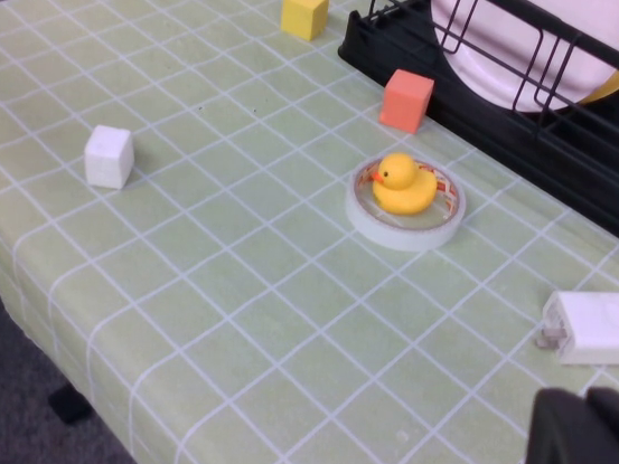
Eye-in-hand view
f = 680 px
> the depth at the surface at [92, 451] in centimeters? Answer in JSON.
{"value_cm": 113.9}
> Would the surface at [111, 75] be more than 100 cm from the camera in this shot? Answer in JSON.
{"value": false}
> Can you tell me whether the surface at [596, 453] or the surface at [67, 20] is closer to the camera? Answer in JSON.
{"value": "surface at [596, 453]"}
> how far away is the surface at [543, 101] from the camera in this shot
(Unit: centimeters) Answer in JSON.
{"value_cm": 57.7}
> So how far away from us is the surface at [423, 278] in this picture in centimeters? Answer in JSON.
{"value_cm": 48.4}
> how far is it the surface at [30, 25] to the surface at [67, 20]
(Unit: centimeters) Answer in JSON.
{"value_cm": 3.3}
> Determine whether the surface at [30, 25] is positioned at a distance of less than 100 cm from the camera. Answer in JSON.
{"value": true}
